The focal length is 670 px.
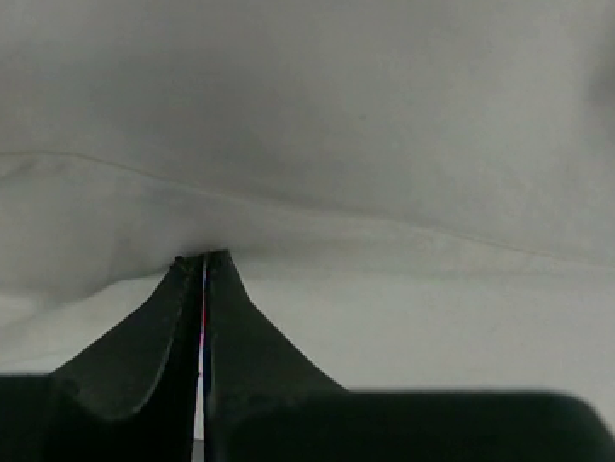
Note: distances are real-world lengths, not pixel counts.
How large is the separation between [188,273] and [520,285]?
0.253 ft

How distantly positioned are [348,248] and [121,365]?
0.071 meters

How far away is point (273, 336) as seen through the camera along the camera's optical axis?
3.88 inches

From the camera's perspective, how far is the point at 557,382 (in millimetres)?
188

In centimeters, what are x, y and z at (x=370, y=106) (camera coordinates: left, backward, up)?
(-1.1, -12.3, 2.3)

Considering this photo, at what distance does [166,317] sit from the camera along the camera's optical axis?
103 millimetres

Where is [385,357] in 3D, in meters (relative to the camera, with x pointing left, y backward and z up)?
(-0.019, -0.171, -0.031)

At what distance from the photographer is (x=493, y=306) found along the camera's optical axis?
16.2 centimetres

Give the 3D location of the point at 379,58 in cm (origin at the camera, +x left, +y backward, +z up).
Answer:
(-1.3, -11.8, 3.1)

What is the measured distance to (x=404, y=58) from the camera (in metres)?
0.119

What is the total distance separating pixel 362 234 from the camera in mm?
145

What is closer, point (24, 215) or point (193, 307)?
point (193, 307)

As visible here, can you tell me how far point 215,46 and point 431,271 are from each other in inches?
2.84

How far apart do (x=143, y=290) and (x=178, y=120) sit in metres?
0.046

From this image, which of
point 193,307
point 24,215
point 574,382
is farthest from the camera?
point 574,382

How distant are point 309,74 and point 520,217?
57mm

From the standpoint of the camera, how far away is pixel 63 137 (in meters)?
0.126

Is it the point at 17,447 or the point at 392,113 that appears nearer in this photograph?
the point at 17,447

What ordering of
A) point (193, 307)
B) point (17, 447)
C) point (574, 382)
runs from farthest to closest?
point (574, 382), point (193, 307), point (17, 447)

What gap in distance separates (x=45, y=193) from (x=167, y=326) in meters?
0.052

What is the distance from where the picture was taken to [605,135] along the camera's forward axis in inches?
5.33

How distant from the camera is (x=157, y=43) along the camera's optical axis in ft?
0.371
